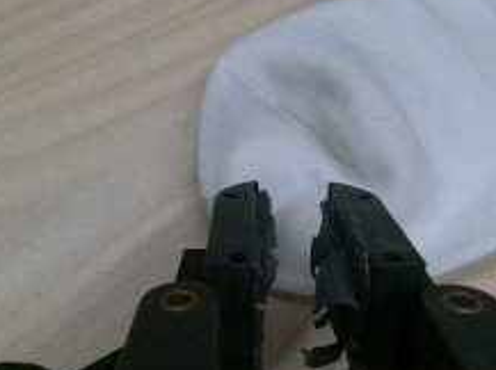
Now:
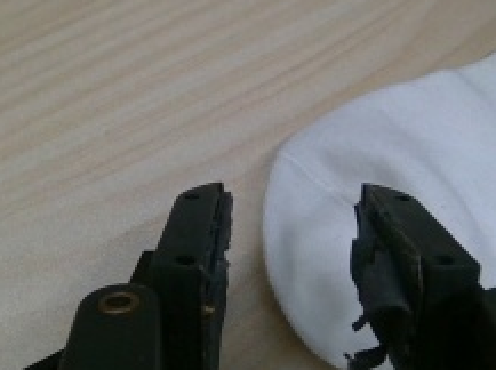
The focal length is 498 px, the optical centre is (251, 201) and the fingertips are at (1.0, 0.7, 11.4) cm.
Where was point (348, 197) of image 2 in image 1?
[289, 108]
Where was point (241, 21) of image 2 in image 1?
out of view
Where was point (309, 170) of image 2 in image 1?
[249, 78]
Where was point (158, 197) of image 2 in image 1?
[106, 105]
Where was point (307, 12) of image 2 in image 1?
out of view
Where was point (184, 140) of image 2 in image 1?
[132, 51]
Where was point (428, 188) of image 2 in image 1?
[371, 102]
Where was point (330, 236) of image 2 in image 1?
[268, 147]
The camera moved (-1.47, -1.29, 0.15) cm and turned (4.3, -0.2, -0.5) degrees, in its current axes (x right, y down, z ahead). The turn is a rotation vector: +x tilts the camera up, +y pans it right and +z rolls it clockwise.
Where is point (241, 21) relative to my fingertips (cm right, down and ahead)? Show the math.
In image 1: out of view, so can't triangulate
Depth by eye ≈ 15.9 cm
Right of the camera = (x - centre x) * depth / focal length = (241 - 251) * 15.9 / 498 = -0.3 cm
Down from the camera = (y - centre y) * depth / focal length = (21 - 201) * 15.9 / 498 = -5.7 cm
From the fingertips = (right, down, depth) - fingertips = (-0.3, -5.7, 15.9) - (1.0, 0.7, 11.4) = (-1.3, -6.4, 4.5) cm
Would the fingertips close on that exact spot? no
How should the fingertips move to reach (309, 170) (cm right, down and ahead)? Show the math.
In image 1: (249, 78)
Lens distortion: small
With the camera's turn undone = (249, 78) rotated by (-4.3, 0.2, 0.5) degrees = (252, 117)
Shift in x = 252 - 309 = -57 px
Pixels from centre = 252 - 251 = 1 px
Depth = (focal length * move right - pixels from centre * move ahead) / shift = (498 * (-1.47) - 1 * 0.15) / (-57) = (-732.06 - 0.15) / (-57) = -732.21 / (-57) = 12.8 cm
Right of the camera = (x - centre x) * depth / focal length = (309 - 251) * 12.8 / 498 = 1.5 cm
Down from the camera = (y - centre y) * depth / focal length = (170 - 201) * 12.8 / 498 = -0.8 cm
From the fingertips = (right, down, depth) - fingertips = (1.5, -0.8, 12.8) - (1.0, 0.7, 11.4) = (0.5, -1.5, 1.4) cm
Would the fingertips close on that exact spot? no
